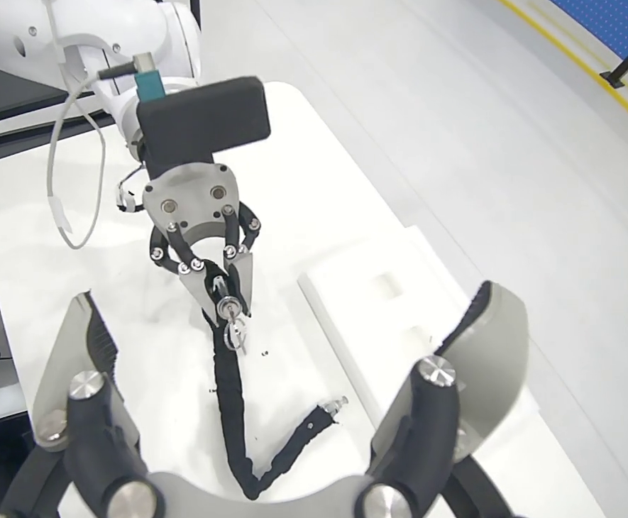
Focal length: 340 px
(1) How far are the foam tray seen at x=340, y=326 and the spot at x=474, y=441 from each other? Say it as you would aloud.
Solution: Thirty-seven centimetres
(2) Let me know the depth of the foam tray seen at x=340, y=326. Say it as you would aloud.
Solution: Forty-five centimetres
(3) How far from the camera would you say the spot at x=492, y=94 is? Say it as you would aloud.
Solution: Two hundred one centimetres
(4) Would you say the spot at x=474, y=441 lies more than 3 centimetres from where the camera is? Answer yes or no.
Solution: Yes
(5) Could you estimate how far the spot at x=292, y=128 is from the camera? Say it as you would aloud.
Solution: Sixty-four centimetres
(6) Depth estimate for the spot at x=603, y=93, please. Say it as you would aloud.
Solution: Two hundred thirty-two centimetres
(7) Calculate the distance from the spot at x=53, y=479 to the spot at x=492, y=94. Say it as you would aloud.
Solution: Two hundred forty-two centimetres
